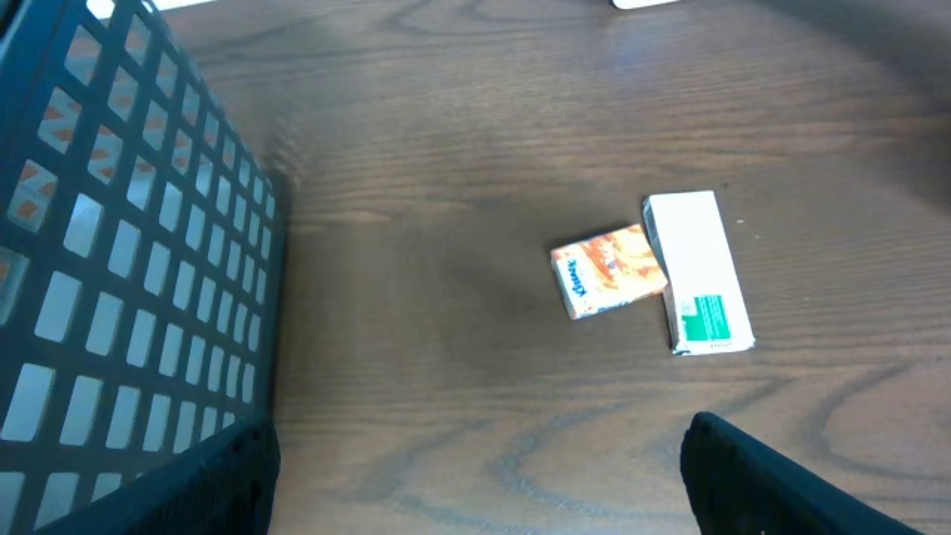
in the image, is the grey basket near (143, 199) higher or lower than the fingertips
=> higher
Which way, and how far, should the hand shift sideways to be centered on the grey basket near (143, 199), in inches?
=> 6.6 inches to the left
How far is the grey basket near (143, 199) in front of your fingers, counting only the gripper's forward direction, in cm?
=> 15.8 centimetres
